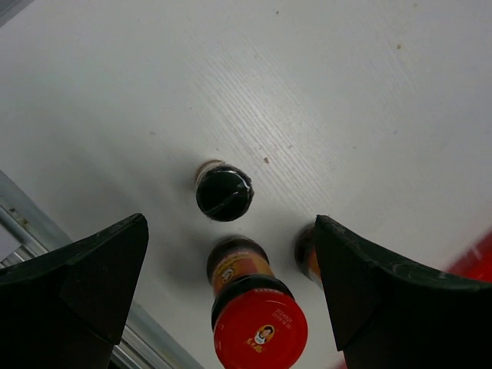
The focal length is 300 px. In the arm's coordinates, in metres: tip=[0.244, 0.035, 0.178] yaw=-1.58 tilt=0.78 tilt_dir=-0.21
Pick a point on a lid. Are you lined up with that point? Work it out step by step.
Lid: at (260, 332)
Spot straight below the gripper: (215, 199)
Offset right in the picture ~ 0.026 m
Offset up in the picture ~ -0.088 m
Picture right, in the arm's axes = (cos(yaw), sin(yaw)) = (cos(-1.58), sin(-1.58)) = (-0.009, -1.000)
Picture up, in the arm's axes = (-sin(yaw), cos(yaw)) = (1.000, -0.009)
Move = offset right * picture right + offset up * picture up = 0.026 * (-0.009, -1.000) + (-0.088) * (1.000, -0.009) = (-0.088, -0.025) m
Goal = tip + move = (0.244, 0.035) + (-0.088, -0.025) = (0.156, 0.010) m
Length of the move = sqrt((-0.088)**2 + (-0.025)**2) = 0.091 m
Lined up (within 0.02 m)? 0.091 >= 0.02, so no
